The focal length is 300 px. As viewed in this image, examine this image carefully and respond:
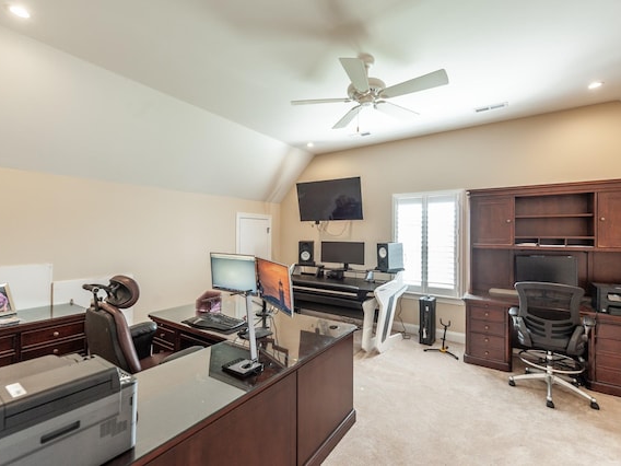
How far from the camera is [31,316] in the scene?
9.26 feet

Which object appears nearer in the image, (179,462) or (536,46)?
(179,462)

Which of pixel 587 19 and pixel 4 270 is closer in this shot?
pixel 587 19

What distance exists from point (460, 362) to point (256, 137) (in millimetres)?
3978

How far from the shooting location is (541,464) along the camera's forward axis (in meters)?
1.97

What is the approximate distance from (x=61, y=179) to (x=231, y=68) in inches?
88.1

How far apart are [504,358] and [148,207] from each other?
4674 millimetres

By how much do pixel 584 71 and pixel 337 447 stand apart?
12.5 feet

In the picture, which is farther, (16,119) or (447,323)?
(447,323)

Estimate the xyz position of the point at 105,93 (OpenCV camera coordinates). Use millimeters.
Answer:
(-1924, -1311, 2880)

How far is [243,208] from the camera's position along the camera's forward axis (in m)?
5.38

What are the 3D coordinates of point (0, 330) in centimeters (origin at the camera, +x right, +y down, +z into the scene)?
(-250, 79, 249)

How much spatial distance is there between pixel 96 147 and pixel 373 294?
11.7ft

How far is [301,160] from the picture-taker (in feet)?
18.0

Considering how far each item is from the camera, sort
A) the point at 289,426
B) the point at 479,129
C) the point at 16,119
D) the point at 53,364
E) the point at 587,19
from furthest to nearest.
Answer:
the point at 479,129
the point at 16,119
the point at 587,19
the point at 289,426
the point at 53,364

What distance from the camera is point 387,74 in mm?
2807

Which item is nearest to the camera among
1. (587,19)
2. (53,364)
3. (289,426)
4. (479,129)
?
(53,364)

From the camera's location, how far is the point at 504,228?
3.59 m

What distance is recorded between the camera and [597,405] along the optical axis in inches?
101

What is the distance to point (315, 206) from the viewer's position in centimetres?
521

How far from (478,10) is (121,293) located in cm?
294

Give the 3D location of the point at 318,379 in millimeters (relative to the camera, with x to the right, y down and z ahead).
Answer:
(55, 940, 1945)

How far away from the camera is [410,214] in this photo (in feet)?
14.9
